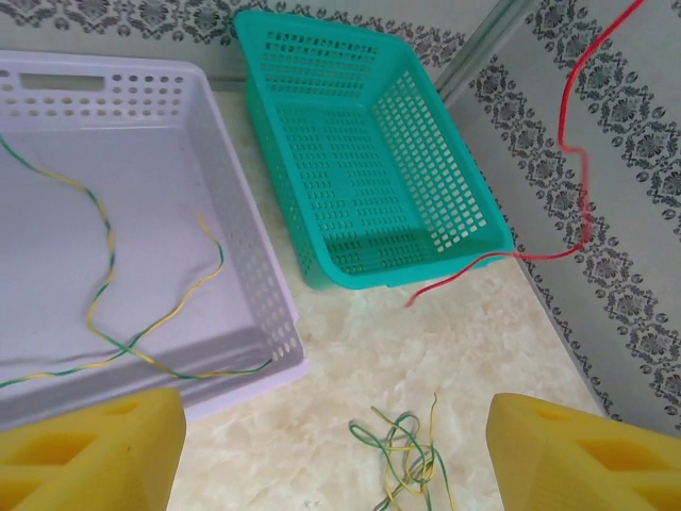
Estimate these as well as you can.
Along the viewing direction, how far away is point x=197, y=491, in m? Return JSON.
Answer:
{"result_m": 0.340}
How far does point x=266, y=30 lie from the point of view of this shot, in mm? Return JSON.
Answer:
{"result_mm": 491}
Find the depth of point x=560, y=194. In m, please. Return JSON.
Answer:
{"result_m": 0.653}
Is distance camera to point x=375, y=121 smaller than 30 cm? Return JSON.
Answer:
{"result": false}
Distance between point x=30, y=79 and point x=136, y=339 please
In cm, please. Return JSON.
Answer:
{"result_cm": 25.2}
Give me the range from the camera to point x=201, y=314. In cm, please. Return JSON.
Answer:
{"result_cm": 40.3}
